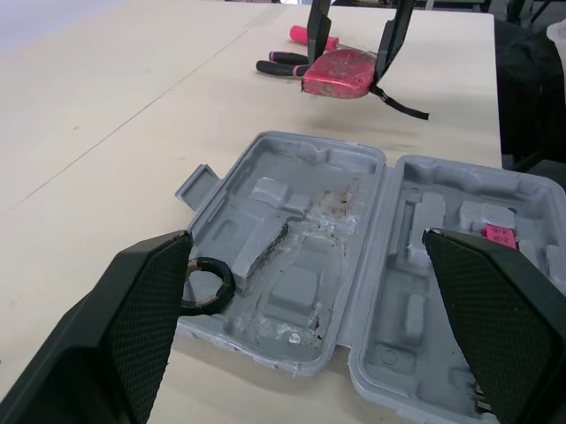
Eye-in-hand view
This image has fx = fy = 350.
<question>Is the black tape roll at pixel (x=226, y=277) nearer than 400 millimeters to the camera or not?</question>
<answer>Yes</answer>
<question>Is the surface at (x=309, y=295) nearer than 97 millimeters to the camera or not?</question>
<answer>No</answer>
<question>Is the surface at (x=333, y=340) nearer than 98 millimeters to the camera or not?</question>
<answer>No</answer>
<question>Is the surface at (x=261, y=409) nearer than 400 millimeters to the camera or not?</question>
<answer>Yes</answer>
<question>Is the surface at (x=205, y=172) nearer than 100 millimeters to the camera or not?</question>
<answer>No</answer>
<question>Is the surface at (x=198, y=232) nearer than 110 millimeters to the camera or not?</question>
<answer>No</answer>
